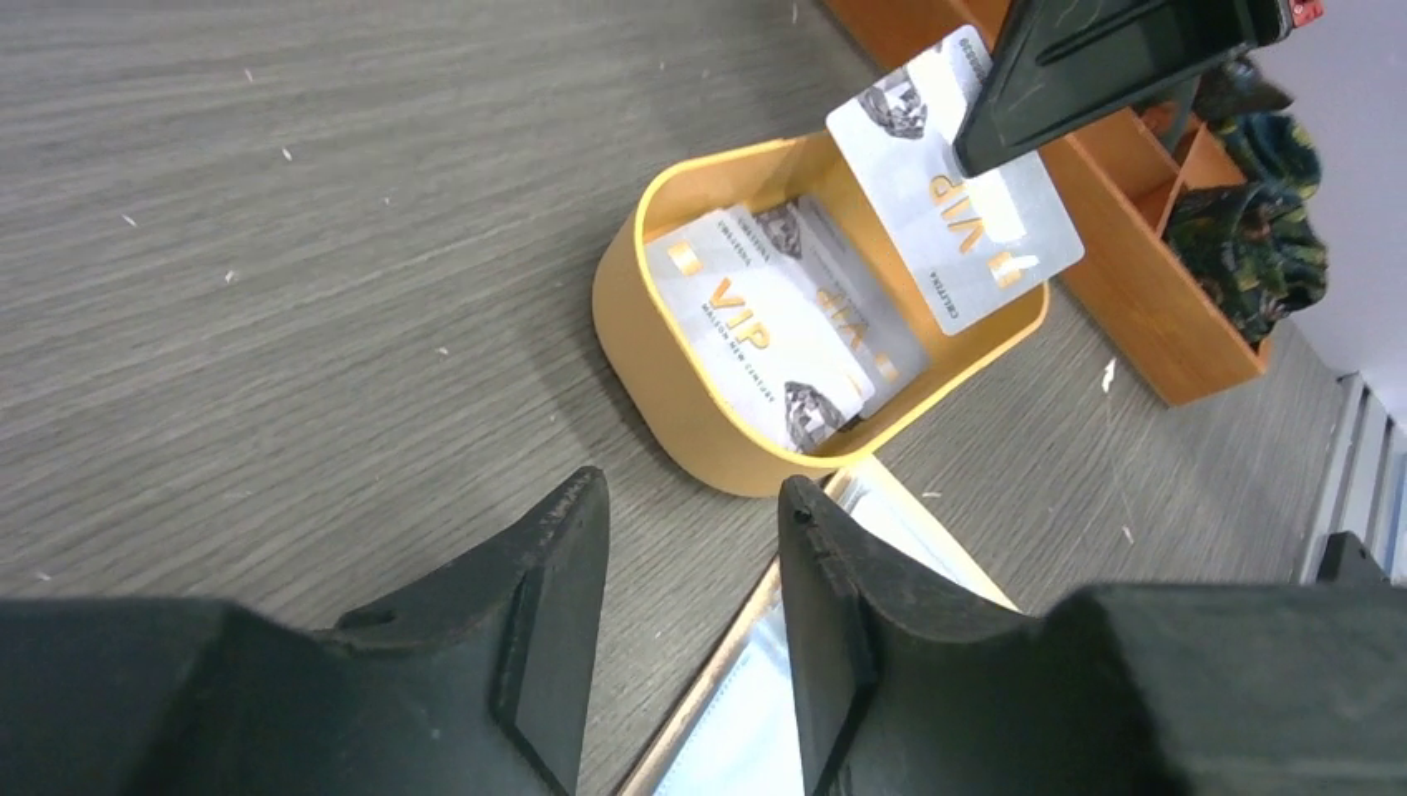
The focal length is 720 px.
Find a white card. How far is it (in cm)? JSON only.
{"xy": [984, 236], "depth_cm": 23.6}
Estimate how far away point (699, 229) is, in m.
0.241
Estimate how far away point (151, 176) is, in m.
0.179
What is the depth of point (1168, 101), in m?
0.394
